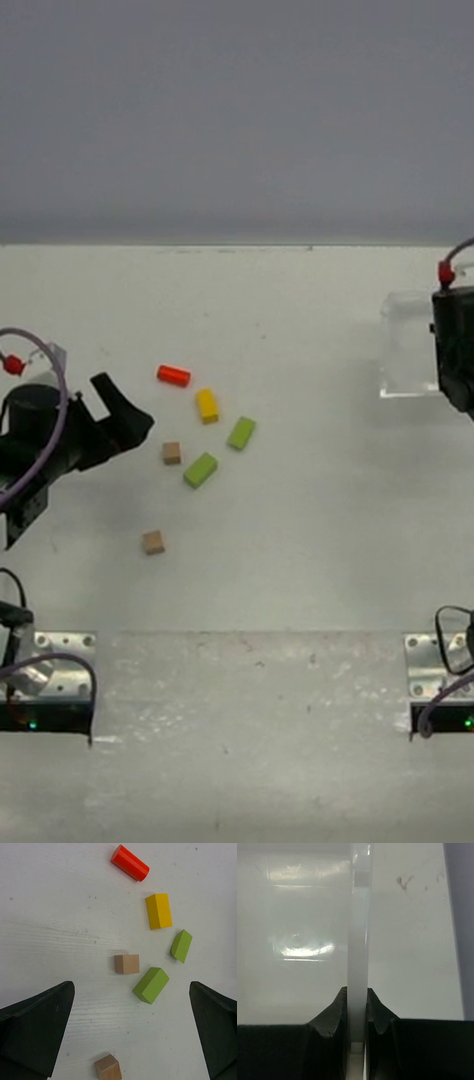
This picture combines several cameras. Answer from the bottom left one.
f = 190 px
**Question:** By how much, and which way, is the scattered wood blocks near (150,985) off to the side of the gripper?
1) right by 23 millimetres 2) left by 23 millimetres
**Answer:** 1)

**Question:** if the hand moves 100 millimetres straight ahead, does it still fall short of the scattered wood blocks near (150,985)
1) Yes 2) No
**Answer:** 2)

